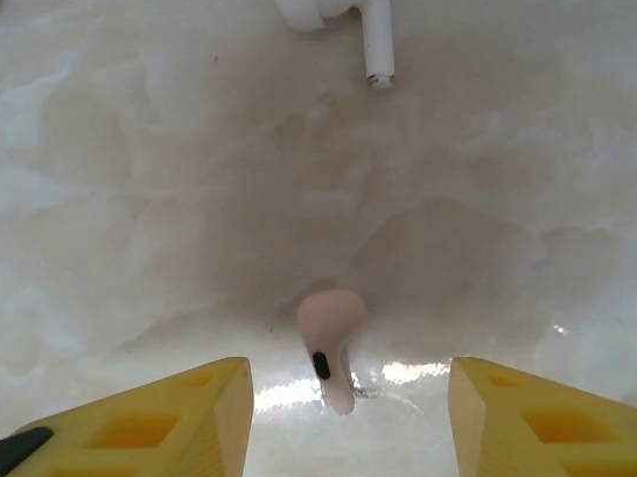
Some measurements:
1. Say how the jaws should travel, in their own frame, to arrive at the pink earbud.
left: 0.5 cm; up: 0.3 cm; forward: 1.6 cm
